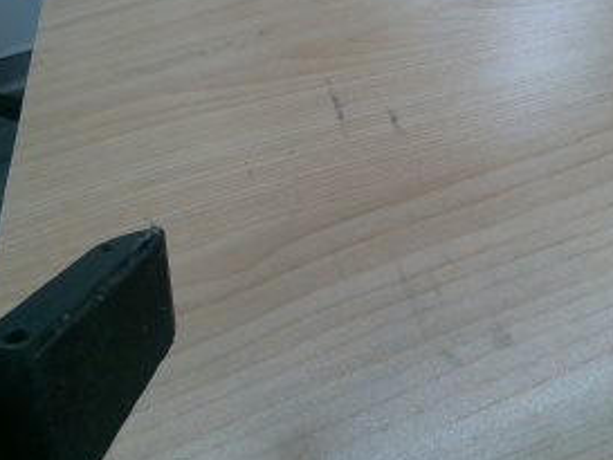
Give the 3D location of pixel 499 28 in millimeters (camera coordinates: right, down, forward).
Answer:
(94, -98, 227)

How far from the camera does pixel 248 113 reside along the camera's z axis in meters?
0.226

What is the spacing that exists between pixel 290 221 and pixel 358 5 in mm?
143

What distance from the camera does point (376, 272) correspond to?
0.545 feet

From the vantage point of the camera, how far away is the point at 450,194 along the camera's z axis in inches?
7.02

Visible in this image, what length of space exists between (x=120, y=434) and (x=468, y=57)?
20.5 cm

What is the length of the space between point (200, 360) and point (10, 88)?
1524 millimetres

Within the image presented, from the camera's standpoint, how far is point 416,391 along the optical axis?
0.141m

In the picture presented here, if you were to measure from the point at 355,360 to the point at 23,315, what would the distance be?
10.2 cm

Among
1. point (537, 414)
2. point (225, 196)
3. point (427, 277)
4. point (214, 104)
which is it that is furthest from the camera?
point (214, 104)

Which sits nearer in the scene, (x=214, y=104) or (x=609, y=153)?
(x=609, y=153)

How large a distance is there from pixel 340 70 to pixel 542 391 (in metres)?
0.164

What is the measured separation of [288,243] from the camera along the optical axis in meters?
0.181

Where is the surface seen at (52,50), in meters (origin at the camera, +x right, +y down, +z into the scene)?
(-0.146, -0.104, 0.289)

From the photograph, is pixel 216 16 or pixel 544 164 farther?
pixel 216 16

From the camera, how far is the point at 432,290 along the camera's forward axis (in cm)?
15.8

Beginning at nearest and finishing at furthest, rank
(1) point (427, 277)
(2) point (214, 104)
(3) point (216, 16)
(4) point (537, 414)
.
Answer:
(4) point (537, 414), (1) point (427, 277), (2) point (214, 104), (3) point (216, 16)

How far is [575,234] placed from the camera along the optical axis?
158 mm

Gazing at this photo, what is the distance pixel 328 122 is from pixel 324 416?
12.3cm

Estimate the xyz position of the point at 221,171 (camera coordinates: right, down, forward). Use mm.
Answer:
(-35, -25, 208)

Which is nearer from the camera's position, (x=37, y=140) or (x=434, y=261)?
(x=434, y=261)

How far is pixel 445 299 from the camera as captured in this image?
0.155m

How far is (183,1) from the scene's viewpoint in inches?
11.60
